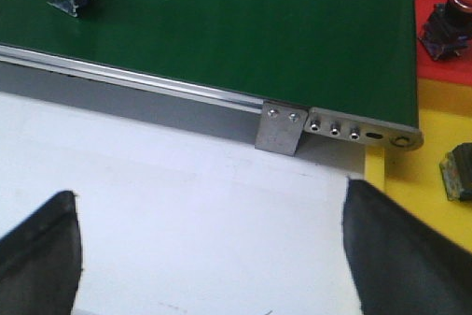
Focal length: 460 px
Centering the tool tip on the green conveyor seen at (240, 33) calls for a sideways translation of 1.0 inches to the right.
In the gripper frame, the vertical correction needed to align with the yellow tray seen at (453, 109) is 3.2 inches down.
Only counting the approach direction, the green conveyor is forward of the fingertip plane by 10.4 inches.
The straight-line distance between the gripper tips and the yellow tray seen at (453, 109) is 14.0 inches.
